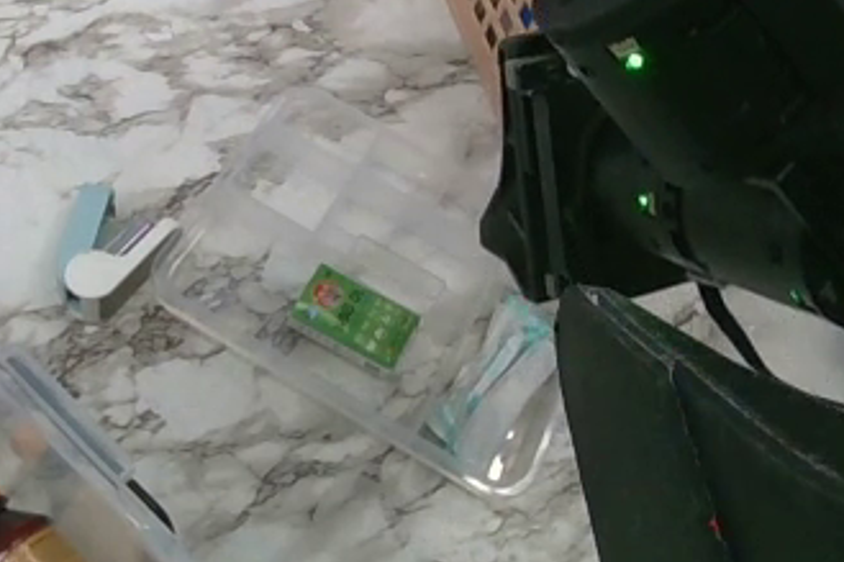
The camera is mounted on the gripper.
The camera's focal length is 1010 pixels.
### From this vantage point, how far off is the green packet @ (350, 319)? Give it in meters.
0.487

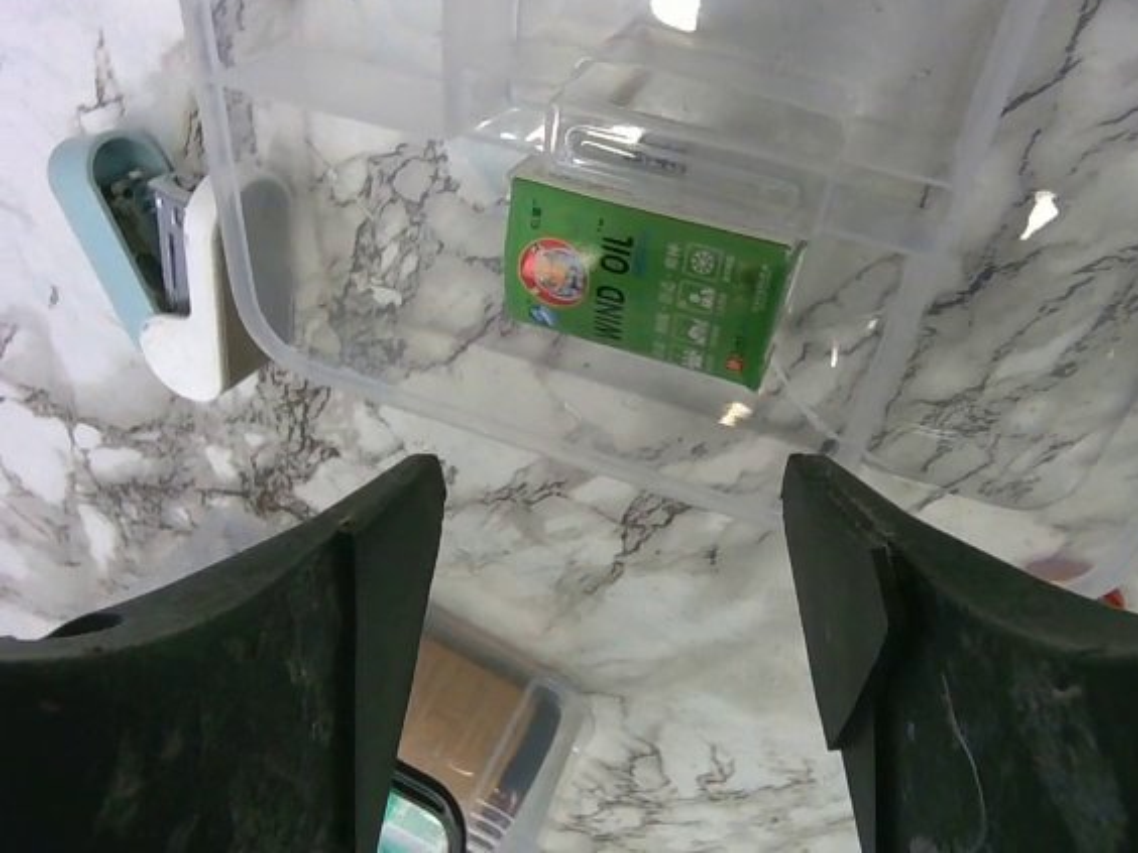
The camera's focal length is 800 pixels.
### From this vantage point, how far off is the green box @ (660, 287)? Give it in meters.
0.152

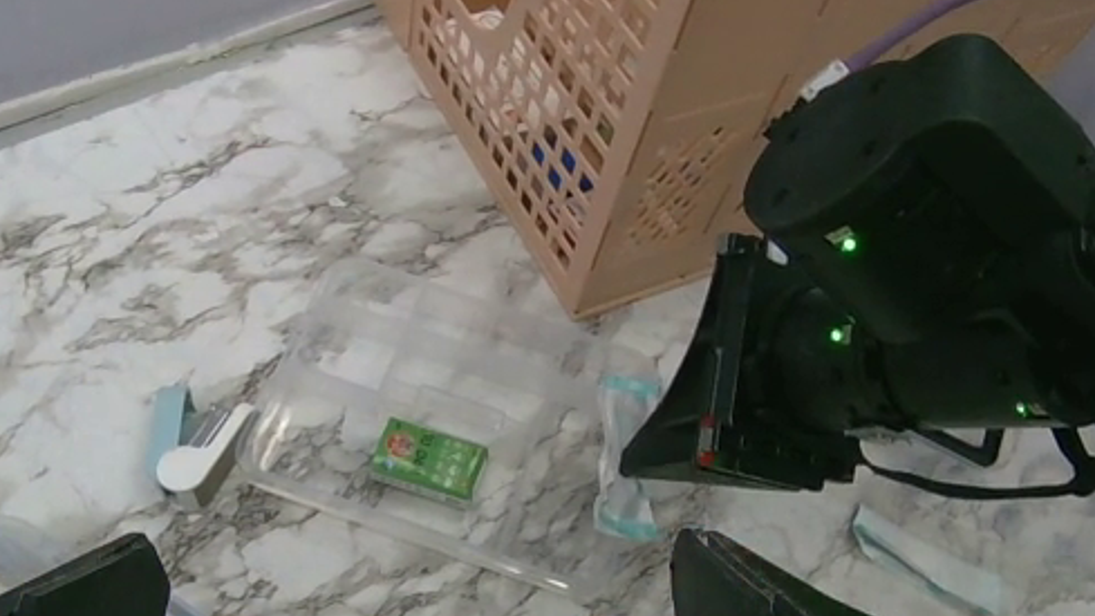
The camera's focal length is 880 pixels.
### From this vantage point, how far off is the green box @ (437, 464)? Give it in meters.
0.466

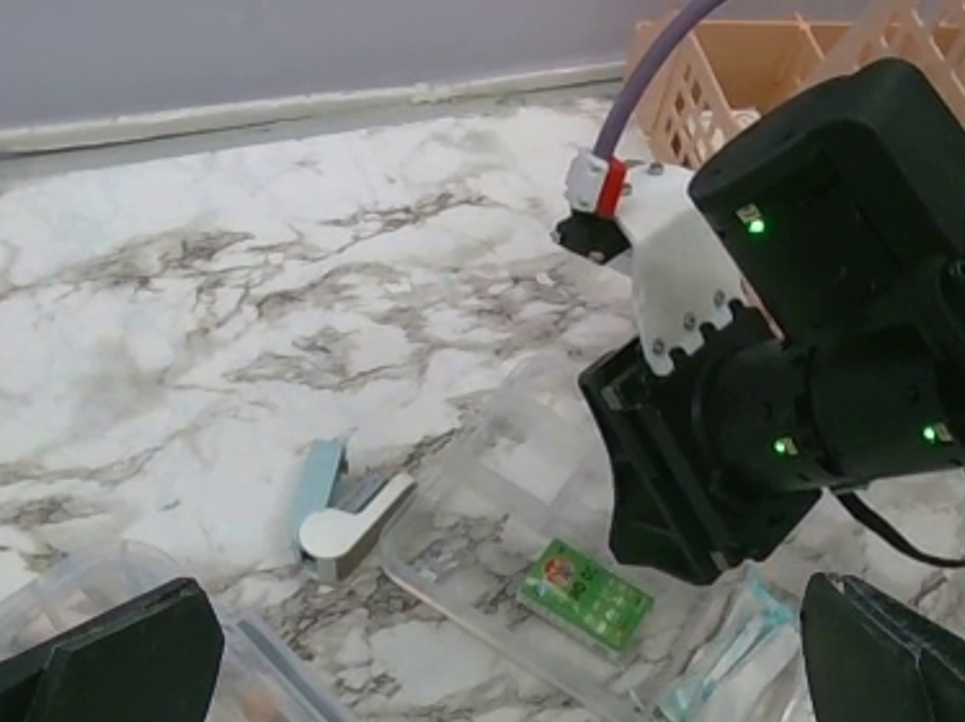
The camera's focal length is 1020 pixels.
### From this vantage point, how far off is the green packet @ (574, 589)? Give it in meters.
0.475

